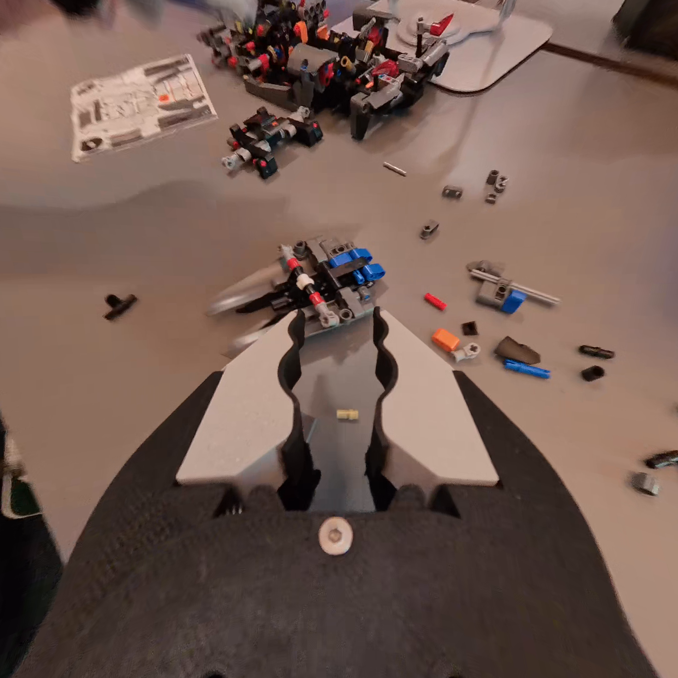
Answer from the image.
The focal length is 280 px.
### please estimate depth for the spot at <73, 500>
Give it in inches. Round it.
Close to 6 in.

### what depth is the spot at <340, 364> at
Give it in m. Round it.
Somewhere near 0.18 m.

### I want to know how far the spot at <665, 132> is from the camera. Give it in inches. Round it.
Roughly 10 in from the viewpoint.

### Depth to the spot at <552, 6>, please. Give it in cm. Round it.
That's 35 cm.

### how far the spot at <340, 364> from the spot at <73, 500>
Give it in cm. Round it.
I'd say 17 cm.

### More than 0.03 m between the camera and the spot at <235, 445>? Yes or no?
yes

